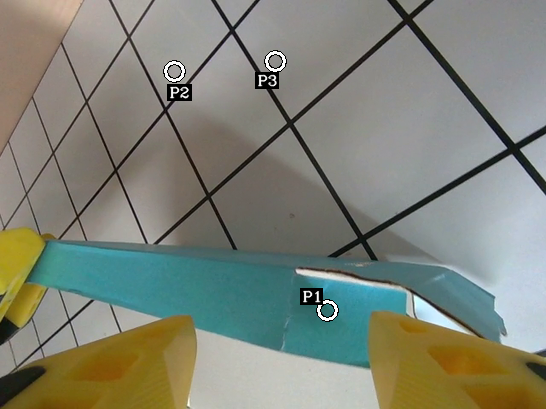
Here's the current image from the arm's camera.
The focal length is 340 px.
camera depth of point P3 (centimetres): 26
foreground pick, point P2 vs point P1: point P1
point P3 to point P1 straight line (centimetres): 21
